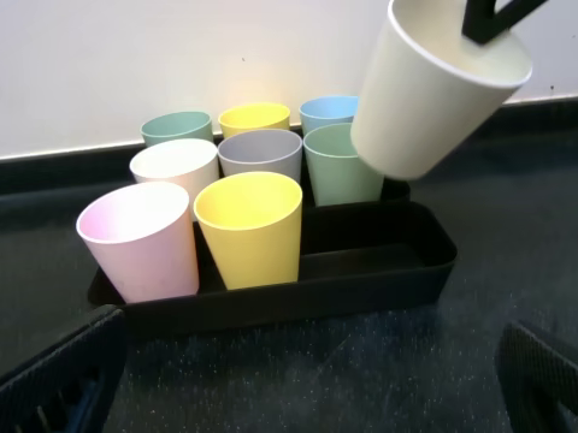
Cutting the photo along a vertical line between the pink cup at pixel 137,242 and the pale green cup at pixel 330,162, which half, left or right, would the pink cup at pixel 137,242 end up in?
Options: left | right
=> left
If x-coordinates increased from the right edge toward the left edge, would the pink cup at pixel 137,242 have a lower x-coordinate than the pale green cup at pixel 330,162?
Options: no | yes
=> no
